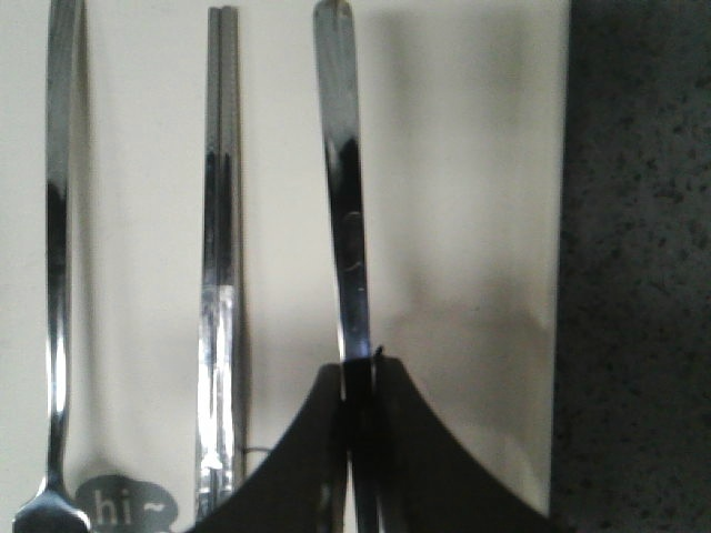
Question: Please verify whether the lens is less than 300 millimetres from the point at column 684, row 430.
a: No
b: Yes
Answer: b

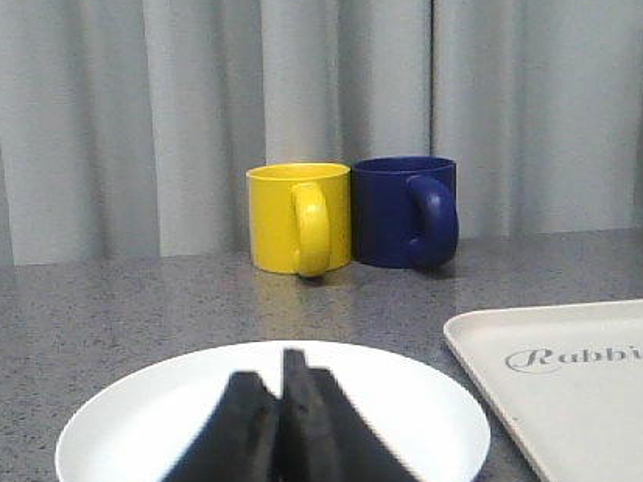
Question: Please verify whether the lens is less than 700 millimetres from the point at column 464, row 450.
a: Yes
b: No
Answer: a

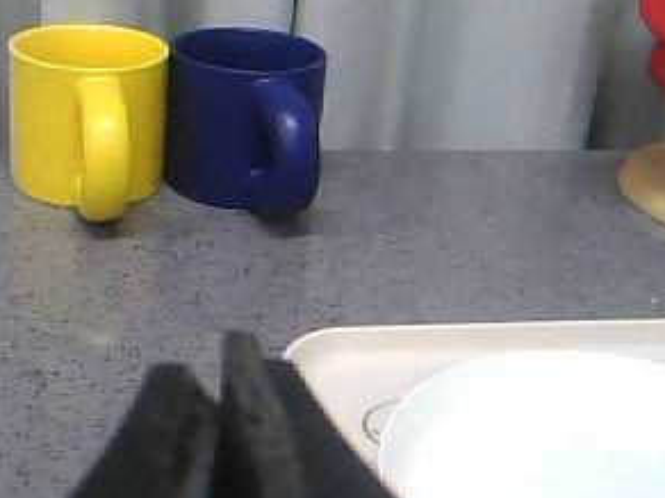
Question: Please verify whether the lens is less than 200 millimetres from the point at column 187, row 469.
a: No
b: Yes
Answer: b

